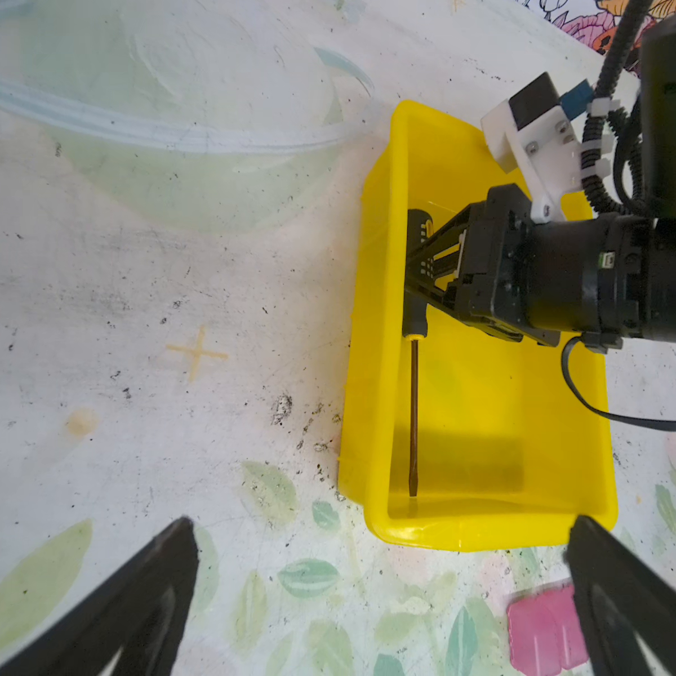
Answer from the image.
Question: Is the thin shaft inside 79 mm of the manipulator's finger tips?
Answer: No

